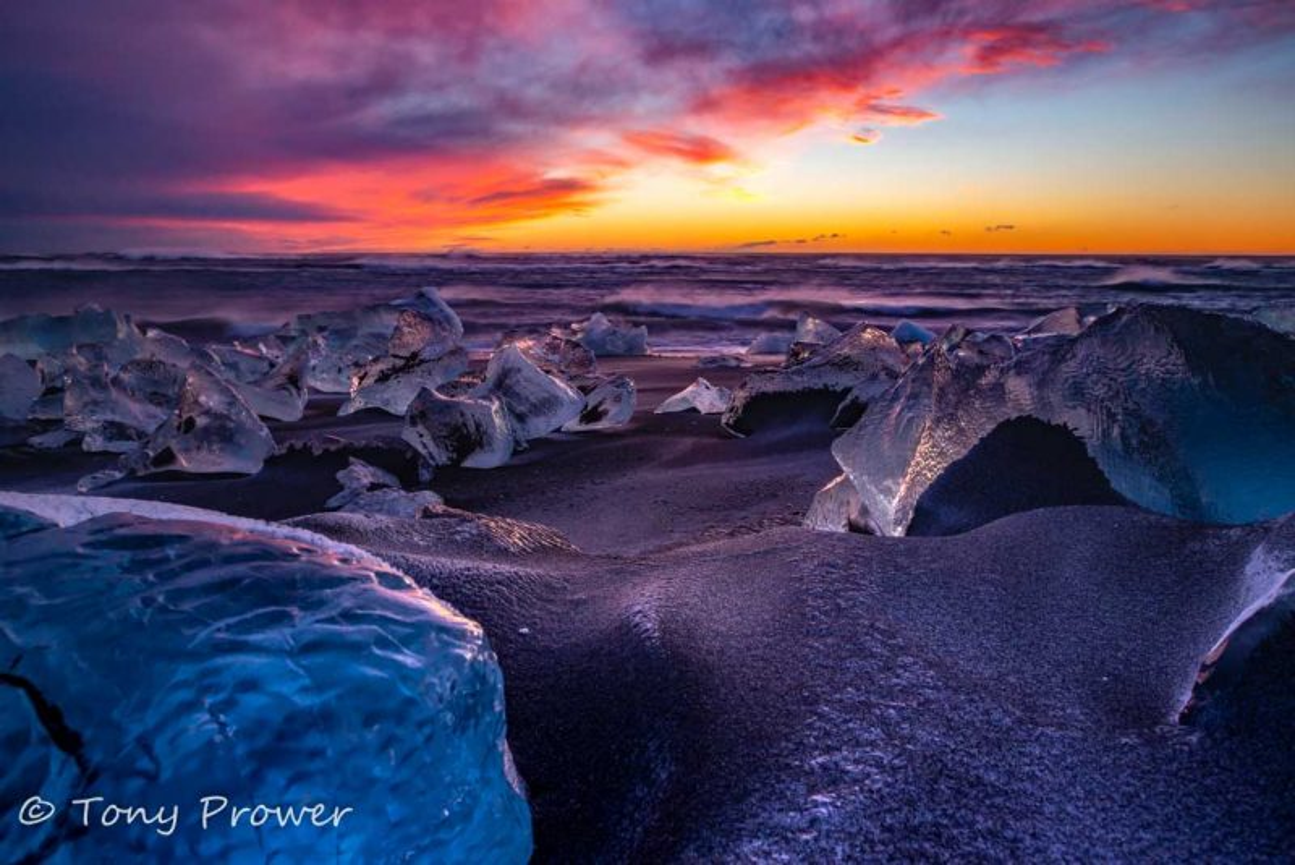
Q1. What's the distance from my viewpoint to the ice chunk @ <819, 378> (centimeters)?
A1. about 432.7 centimeters

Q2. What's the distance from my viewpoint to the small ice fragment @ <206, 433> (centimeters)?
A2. about 379.5 centimeters

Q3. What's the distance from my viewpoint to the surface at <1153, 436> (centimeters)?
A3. about 241.4 centimeters

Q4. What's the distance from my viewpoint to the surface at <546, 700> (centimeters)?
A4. about 177.2 centimeters

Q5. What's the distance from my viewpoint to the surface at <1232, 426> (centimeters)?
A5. about 234.1 centimeters

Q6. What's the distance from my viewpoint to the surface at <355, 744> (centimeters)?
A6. about 142.2 centimeters

